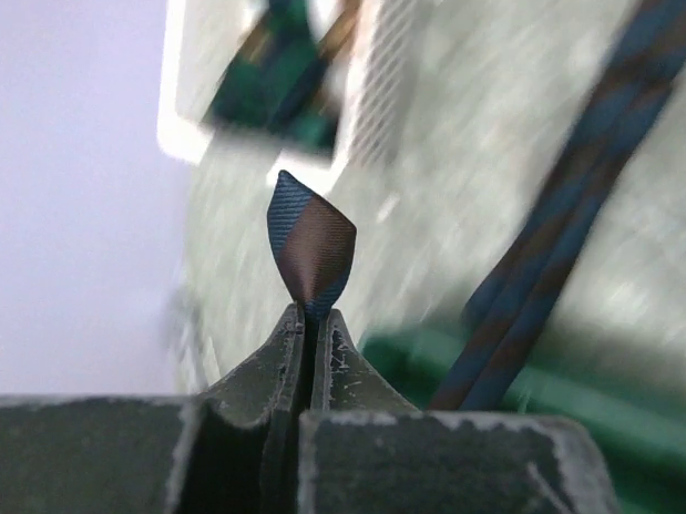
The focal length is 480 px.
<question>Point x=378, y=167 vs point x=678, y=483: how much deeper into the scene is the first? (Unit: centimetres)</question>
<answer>10.5</answer>
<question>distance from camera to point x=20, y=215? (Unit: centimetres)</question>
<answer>43.6</answer>
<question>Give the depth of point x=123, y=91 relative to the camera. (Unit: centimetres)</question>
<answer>47.7</answer>
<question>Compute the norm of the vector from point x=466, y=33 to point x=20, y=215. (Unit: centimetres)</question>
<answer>41.9</answer>
